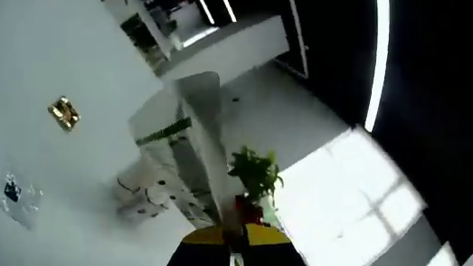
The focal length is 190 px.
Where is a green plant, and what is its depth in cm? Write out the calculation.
Location: (258, 171)
Endpoints: (241, 149), (273, 193)
Apparent span = √((273 - 241)² + (193 - 149)²) = 54 px
Real span ≈ 32.5 cm
Distance = focal length · real span / apparent span = 190 · 32.5 / 54 = 114.4 cm
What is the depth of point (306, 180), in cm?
234.3
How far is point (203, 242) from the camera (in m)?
0.087
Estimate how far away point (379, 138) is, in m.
2.179
